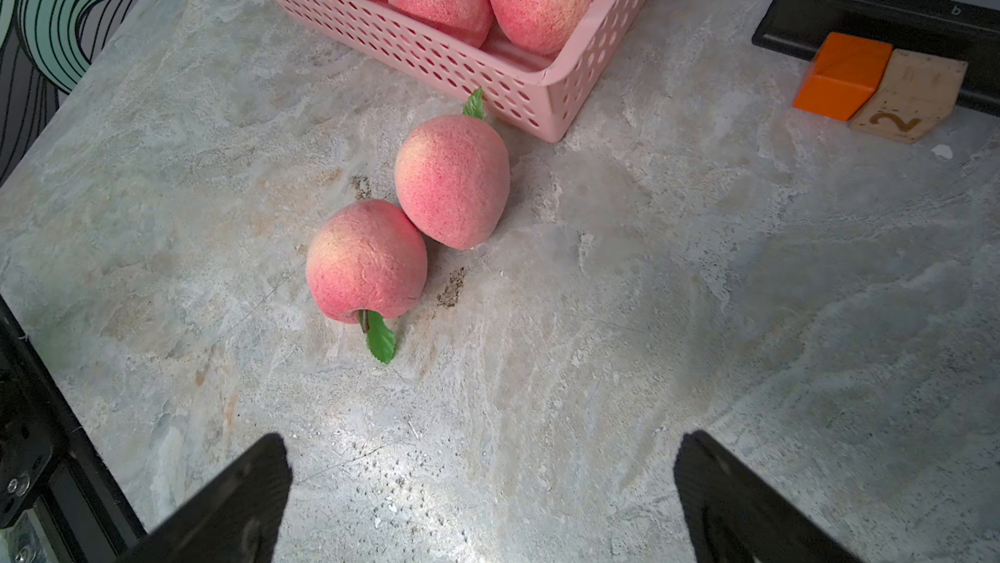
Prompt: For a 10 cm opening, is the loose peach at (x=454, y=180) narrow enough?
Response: Yes

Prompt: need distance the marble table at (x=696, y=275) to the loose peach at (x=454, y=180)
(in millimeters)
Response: 149 mm

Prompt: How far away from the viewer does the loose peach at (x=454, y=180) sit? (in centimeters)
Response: 22.7 cm

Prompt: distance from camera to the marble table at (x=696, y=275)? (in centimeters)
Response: 23.0 cm

